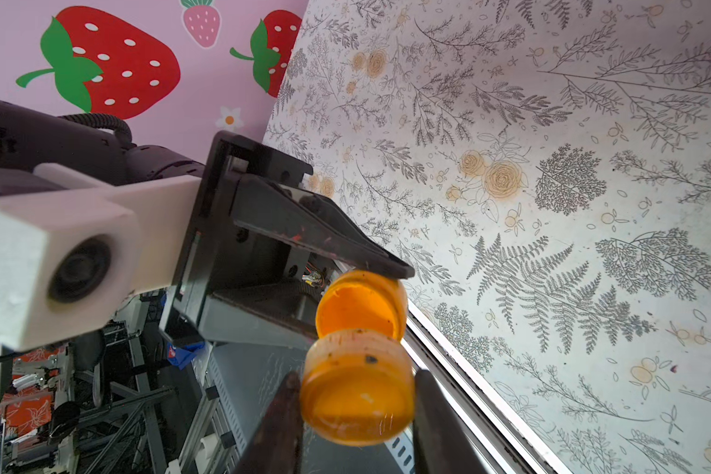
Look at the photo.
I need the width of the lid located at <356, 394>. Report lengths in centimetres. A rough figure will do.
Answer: roughly 3 centimetres
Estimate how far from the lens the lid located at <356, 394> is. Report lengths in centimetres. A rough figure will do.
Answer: roughly 8 centimetres
